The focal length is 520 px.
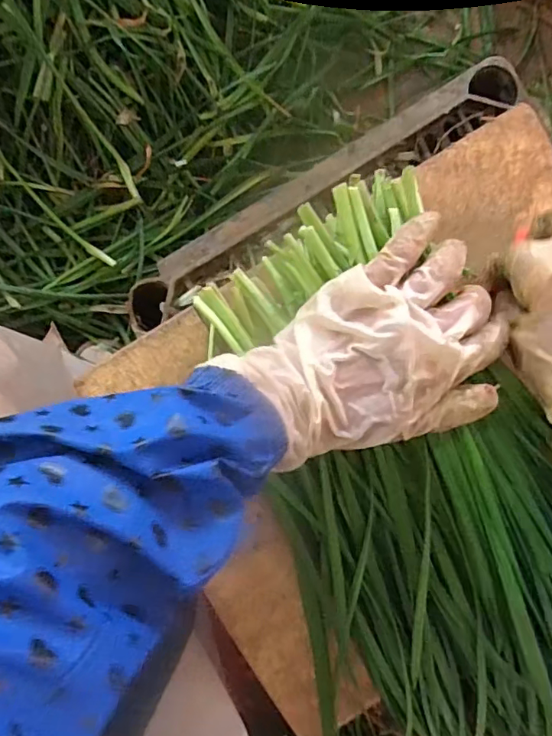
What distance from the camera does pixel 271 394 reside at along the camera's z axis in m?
0.26

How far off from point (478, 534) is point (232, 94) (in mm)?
505

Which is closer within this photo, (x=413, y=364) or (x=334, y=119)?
(x=413, y=364)

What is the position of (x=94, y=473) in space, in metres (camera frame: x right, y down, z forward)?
(-0.069, 0.040, 0.198)

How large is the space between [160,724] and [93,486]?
0.525 feet

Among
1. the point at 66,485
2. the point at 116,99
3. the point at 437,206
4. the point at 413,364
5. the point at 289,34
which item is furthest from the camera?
the point at 289,34

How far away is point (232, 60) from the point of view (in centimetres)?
56.8

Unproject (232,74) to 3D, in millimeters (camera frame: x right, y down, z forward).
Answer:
(-49, -324, 579)

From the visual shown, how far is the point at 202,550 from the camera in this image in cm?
21.1

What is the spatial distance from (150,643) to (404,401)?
16.1 cm

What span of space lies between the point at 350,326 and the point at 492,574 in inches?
7.27

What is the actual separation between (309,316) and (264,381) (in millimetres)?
48

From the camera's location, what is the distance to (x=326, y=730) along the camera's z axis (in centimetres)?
35.5

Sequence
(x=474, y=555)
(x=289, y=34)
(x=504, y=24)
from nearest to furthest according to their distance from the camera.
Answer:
(x=474, y=555) → (x=289, y=34) → (x=504, y=24)

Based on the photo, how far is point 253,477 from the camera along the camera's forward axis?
22.3 cm

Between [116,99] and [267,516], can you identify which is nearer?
[267,516]

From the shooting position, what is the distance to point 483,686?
1.126ft

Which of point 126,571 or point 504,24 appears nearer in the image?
point 126,571

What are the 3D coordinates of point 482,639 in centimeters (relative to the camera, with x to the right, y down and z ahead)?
(13.3, 17.6, 33.9)

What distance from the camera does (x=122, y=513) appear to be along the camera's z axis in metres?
0.20

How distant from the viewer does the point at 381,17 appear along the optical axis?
0.64 metres

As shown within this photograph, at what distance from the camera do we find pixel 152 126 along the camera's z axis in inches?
21.79
